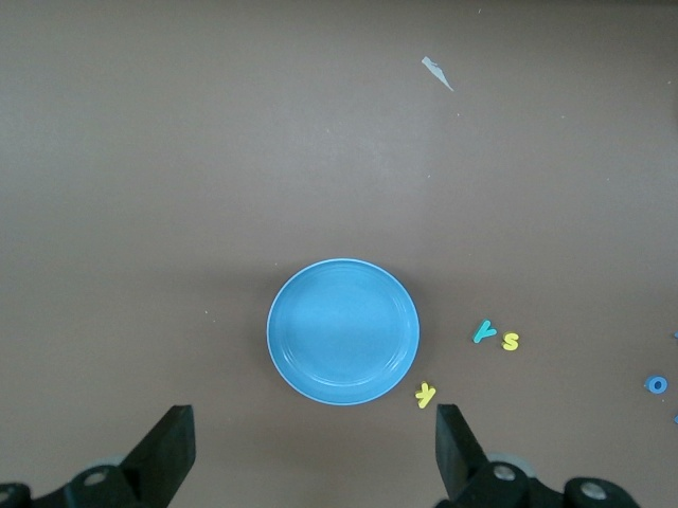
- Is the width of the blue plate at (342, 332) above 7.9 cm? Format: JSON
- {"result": true}
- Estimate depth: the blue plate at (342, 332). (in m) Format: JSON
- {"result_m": 0.551}
